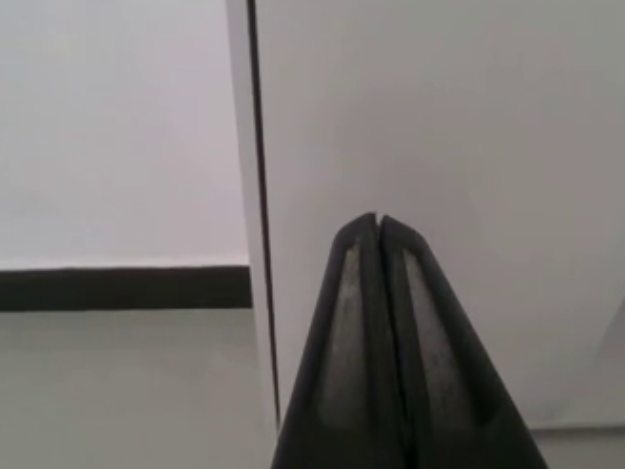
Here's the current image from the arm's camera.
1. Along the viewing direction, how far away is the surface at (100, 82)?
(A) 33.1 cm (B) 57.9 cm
(B)
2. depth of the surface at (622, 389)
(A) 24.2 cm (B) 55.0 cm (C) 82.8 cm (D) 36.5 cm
(B)
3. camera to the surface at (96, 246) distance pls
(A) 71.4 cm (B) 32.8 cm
(A)
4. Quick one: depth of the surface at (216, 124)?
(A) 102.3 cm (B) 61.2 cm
(B)
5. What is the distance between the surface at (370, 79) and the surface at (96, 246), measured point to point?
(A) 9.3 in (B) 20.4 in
(B)
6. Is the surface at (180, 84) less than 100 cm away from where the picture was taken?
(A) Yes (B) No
(A)
